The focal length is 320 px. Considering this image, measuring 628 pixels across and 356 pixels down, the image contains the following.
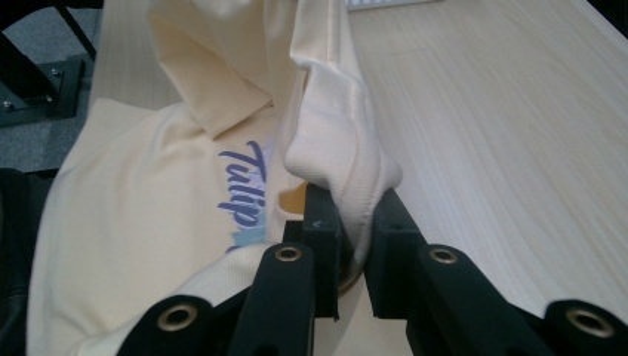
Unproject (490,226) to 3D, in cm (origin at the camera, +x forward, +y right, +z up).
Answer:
(25.3, 14.1, -3.7)

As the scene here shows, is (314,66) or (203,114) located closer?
(314,66)

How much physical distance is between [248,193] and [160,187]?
7.4 cm

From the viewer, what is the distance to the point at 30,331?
219mm

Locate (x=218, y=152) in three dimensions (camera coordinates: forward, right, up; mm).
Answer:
(285, -83, 24)

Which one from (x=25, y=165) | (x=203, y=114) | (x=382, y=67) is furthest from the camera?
(x=25, y=165)

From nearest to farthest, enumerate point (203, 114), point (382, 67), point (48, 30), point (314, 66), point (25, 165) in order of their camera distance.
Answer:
1. point (314, 66)
2. point (203, 114)
3. point (382, 67)
4. point (25, 165)
5. point (48, 30)

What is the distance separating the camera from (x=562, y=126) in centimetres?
30.2

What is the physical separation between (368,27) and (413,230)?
1.153 ft

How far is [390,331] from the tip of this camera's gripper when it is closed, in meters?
0.148

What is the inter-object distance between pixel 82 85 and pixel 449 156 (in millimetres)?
1426

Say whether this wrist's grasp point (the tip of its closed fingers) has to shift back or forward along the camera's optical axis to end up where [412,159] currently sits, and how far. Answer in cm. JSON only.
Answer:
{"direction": "forward", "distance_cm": 16.9}

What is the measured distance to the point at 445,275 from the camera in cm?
6.5

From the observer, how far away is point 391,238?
2.98 inches

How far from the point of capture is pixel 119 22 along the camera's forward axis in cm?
37.3

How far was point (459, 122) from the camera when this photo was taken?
30.1 centimetres

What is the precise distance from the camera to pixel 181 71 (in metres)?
0.248

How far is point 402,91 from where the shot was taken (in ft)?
1.051

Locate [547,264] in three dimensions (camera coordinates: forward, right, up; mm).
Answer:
(240, 177, -65)

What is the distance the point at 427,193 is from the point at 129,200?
244mm

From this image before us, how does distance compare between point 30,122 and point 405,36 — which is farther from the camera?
point 30,122

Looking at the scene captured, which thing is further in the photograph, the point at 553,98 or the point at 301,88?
the point at 553,98

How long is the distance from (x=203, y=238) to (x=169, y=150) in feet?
0.303

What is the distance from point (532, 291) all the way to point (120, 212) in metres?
0.318

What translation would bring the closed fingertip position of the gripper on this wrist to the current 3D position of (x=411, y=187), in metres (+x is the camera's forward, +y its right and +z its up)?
(0.156, 0.073, 0.001)

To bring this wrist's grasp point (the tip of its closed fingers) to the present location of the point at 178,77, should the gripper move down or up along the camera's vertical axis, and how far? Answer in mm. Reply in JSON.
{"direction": "up", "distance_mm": 87}

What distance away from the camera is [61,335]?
21.6cm
